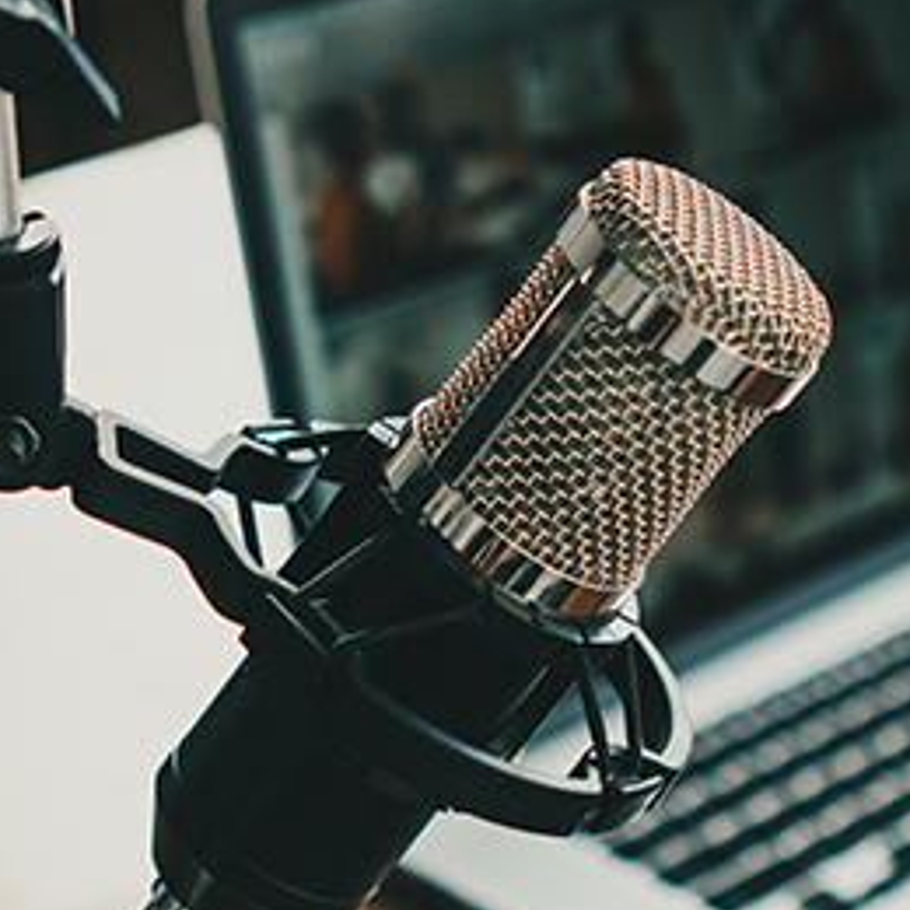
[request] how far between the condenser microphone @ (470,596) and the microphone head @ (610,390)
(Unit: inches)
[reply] ~2.0in.
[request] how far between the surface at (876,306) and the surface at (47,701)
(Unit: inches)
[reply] ~11.5in.
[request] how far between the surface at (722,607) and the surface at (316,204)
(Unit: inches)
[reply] ~7.5in.
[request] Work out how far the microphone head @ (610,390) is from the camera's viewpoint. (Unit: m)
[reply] ~0.539m.
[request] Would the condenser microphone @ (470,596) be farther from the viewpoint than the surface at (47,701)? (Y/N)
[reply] N.
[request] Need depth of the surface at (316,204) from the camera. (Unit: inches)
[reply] ~32.3in.
